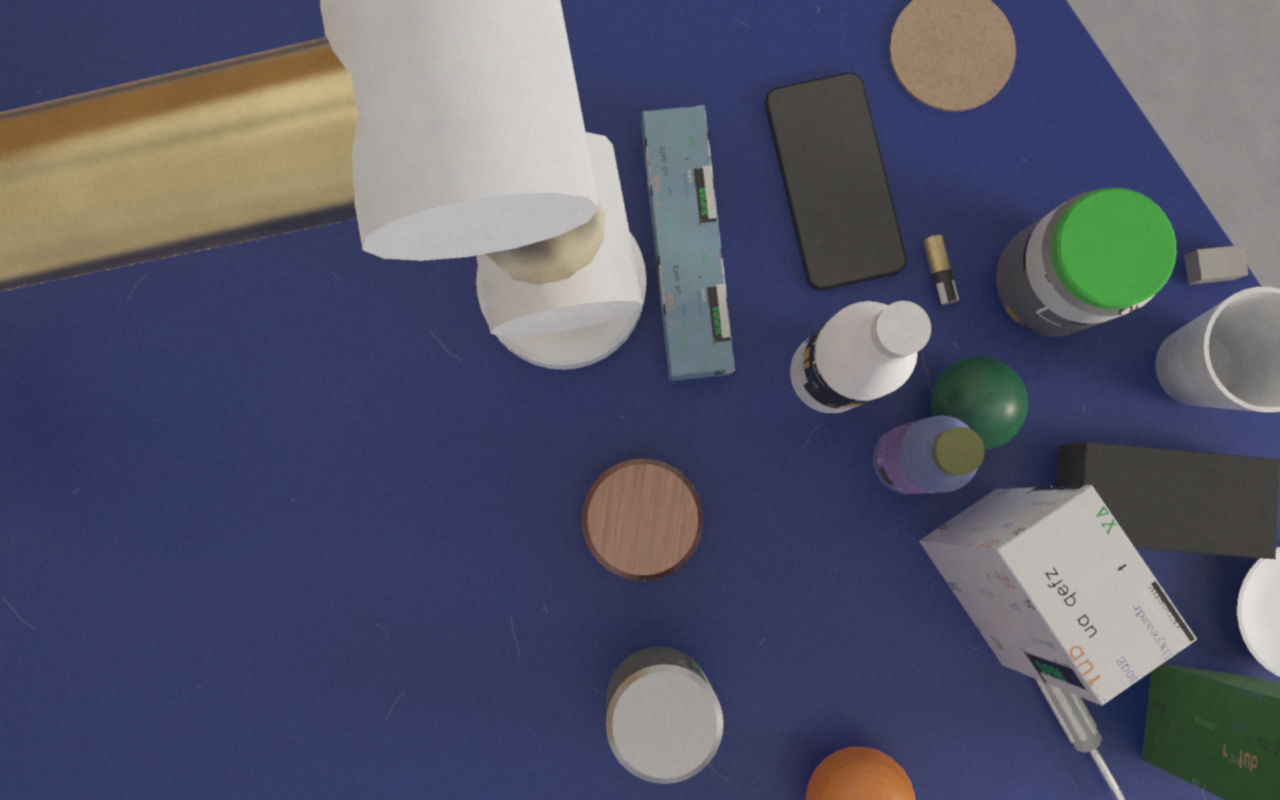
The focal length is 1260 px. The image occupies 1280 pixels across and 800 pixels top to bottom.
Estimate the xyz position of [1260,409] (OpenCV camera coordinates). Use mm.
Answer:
(406, 6, 826)

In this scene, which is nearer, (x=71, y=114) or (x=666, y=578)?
(x=71, y=114)

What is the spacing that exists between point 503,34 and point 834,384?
0.401 m

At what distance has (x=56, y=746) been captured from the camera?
89.0 centimetres

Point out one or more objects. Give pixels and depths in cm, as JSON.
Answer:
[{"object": "block", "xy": [1216, 264], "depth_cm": 91.7}, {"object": "bottle", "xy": [859, 355], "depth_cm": 74.9}]

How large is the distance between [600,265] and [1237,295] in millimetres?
433

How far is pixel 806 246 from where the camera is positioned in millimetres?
924

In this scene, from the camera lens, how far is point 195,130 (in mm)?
470

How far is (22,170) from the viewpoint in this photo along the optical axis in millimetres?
482

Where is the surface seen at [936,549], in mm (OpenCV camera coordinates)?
(207, 104, 879)

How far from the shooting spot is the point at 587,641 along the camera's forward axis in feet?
2.968

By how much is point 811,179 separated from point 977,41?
16.6 cm

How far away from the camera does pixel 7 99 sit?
36.55 inches

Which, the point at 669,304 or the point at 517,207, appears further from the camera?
the point at 669,304

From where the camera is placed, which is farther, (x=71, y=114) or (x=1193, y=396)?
(x=1193, y=396)

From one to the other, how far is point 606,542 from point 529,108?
471 millimetres

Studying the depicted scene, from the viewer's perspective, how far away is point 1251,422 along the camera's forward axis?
3.048ft

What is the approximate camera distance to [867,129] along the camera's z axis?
3.060 ft
